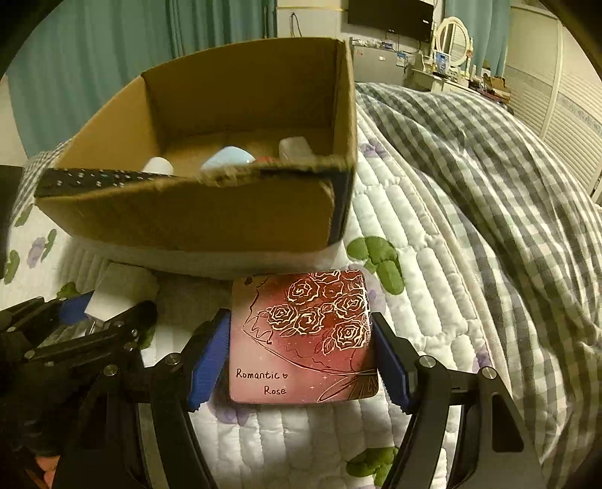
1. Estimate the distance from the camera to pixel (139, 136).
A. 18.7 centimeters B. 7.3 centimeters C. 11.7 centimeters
A
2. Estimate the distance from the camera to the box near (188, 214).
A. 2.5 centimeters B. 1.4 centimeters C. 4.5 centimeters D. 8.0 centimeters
D
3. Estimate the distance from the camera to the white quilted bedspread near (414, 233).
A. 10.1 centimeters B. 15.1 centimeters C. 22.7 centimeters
B
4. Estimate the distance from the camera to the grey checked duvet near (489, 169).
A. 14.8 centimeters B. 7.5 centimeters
A
